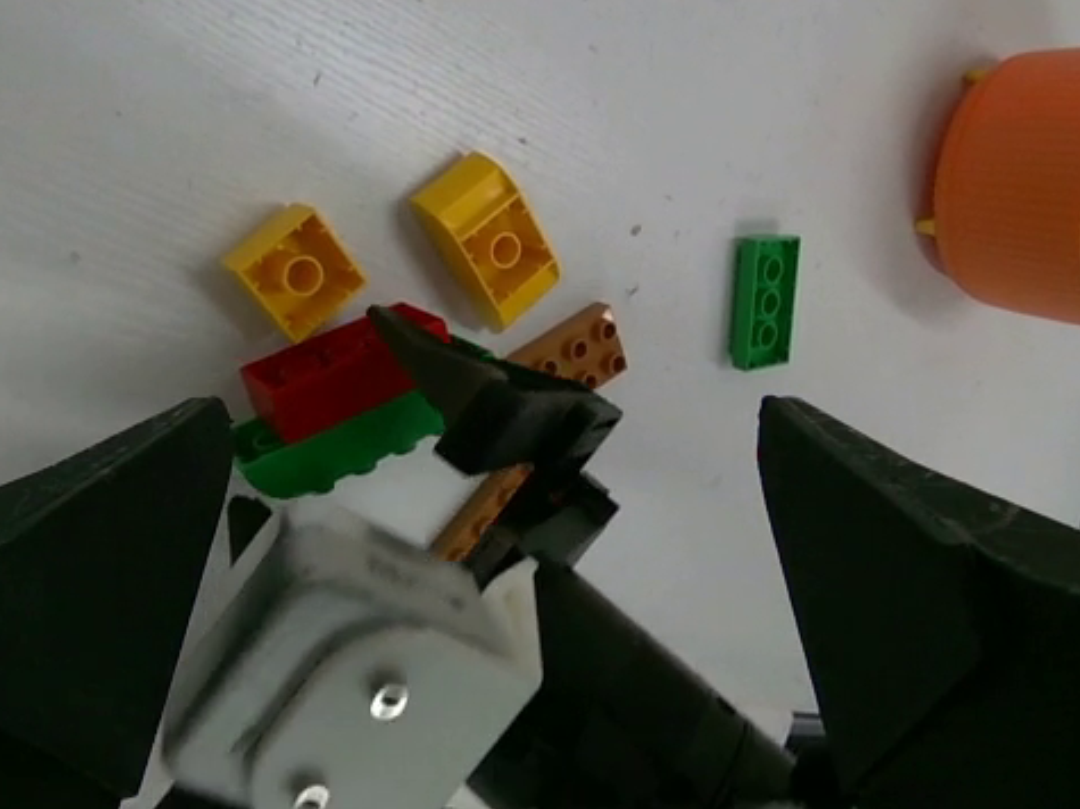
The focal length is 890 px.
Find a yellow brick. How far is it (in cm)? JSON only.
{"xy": [292, 262], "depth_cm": 27.9}
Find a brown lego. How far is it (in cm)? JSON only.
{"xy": [578, 351], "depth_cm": 36.9}
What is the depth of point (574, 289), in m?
0.372
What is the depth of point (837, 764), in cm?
11.5
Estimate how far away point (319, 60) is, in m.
0.292
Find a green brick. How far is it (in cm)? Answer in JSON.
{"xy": [767, 271], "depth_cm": 43.0}
